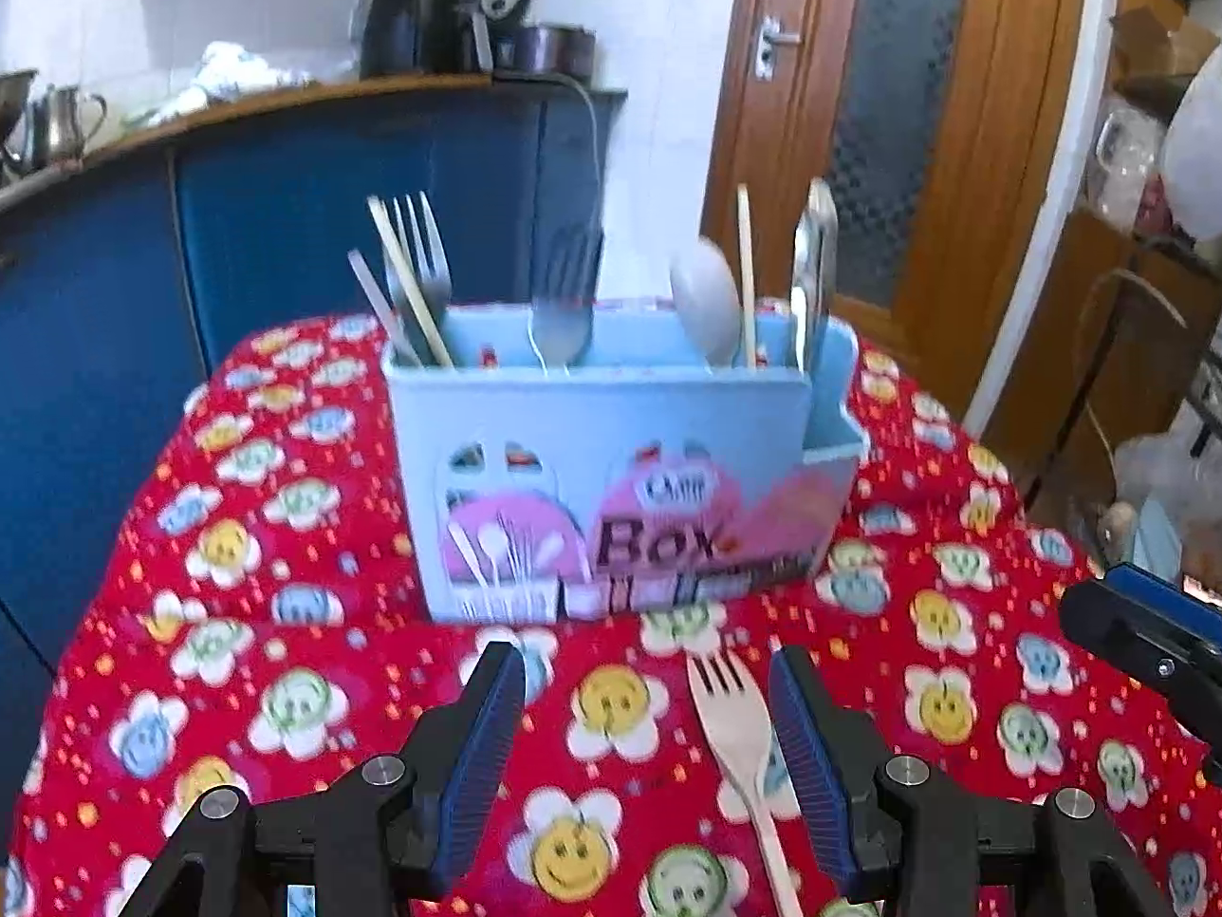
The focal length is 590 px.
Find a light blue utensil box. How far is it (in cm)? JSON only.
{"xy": [641, 477], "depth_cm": 20.6}
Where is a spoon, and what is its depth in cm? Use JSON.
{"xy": [704, 293], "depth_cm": 23.0}
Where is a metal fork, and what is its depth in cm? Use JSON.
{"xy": [731, 705], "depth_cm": 20.5}
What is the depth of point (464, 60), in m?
0.91
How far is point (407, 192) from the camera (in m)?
0.78
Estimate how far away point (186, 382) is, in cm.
52.1
